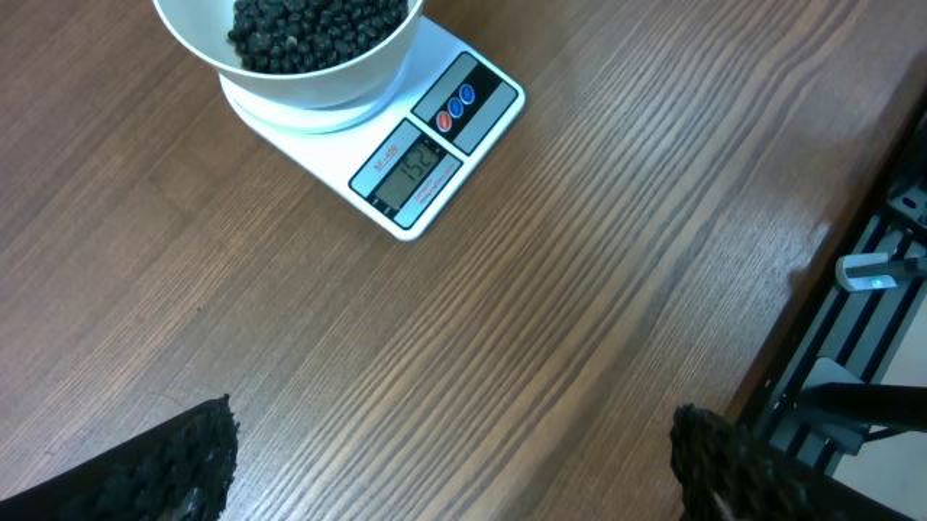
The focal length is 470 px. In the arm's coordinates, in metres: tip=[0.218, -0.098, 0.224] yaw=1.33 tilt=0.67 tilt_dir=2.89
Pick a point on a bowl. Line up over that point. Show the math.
Bowl: pixel (329, 91)
Spot straight below the gripper: (459, 383)
Offset right in the picture ≈ -0.081 m
Offset up in the picture ≈ 0.173 m
Picture right, in the arm's axes = (cos(yaw), sin(yaw)) = (cos(1.33), sin(1.33)) = (0.238, 0.971)
Picture up, in the arm's axes = (-sin(yaw), cos(yaw)) = (-0.971, 0.238)
Move = offset right × picture right + offset up × picture up = -0.081 × (0.238, 0.971) + 0.173 × (-0.971, 0.238) = (-0.187, -0.037) m
Target = tip + move = (0.218, -0.098) + (-0.187, -0.037) = (0.031, -0.135) m
Length of the move = √((-0.187)² + (-0.037)²) = 0.191 m
Lined up before the move (within 0.02 m)? 0.191 ≥ 0.02, so no
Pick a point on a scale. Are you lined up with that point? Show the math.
Scale: pixel (394, 146)
Spot straight below the gripper: (459, 383)
Offset right in the picture ≈ -0.048 m
Offset up in the picture ≈ 0.165 m
Picture right, in the arm's axes = (cos(yaw), sin(yaw)) = (cos(1.33), sin(1.33)) = (0.238, 0.971)
Picture up, in the arm's axes = (-sin(yaw), cos(yaw)) = (-0.971, 0.238)
Move = offset right × picture right + offset up × picture up = -0.048 × (0.238, 0.971) + 0.165 × (-0.971, 0.238) = (-0.172, -0.007) m
Target = tip + move = (0.218, -0.098) + (-0.172, -0.007) = (0.046, -0.105) m
Length of the move = √((-0.172)² + (-0.007)²) = 0.172 m
Lined up (within 0.02 m)? 0.172 ≥ 0.02, so no
